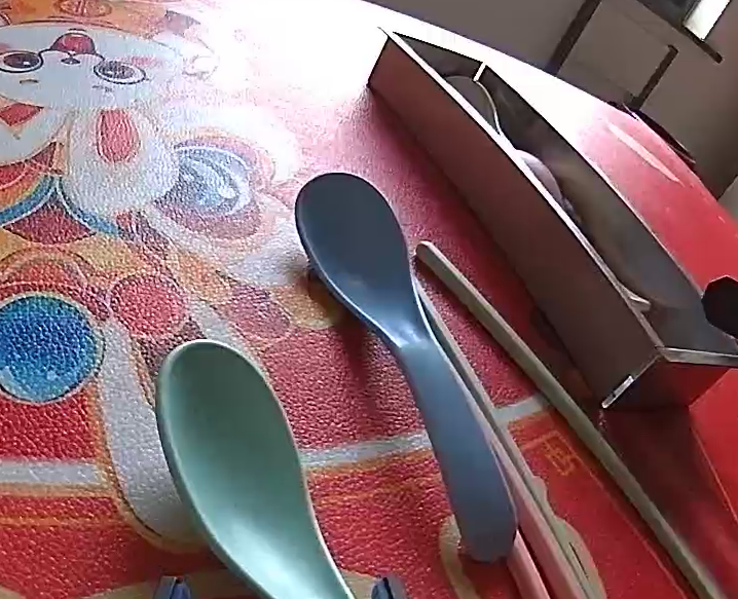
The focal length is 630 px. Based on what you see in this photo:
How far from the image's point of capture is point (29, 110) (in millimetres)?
238

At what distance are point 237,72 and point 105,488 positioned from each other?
0.273 metres

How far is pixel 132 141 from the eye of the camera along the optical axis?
248 millimetres

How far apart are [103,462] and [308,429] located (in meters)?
0.059

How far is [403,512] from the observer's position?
0.167 m

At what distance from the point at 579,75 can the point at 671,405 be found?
5.070 ft

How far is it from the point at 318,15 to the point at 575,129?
260mm

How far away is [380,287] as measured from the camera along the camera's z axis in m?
0.219

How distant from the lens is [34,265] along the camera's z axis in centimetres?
17.6

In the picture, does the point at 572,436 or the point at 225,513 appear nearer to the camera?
the point at 225,513

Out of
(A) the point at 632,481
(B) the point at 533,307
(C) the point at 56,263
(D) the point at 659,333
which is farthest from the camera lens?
(D) the point at 659,333

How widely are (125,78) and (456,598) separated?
0.275m

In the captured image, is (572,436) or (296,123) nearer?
(572,436)

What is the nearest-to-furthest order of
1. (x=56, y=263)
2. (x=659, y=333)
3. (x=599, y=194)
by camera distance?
(x=56, y=263)
(x=659, y=333)
(x=599, y=194)

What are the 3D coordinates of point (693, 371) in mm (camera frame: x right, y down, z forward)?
(143, 25, 253)

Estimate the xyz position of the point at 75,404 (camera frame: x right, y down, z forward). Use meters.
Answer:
(-0.074, 0.025, 0.147)

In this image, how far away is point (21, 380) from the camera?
0.475ft

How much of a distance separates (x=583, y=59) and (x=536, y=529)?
165.7 cm

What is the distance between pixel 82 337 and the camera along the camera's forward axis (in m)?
0.164

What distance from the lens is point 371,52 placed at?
1.562 feet

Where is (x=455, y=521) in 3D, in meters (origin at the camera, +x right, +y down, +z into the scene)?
(0.026, 0.062, 0.173)

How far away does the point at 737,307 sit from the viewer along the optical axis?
7.85 inches

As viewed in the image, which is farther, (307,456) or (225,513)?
(307,456)
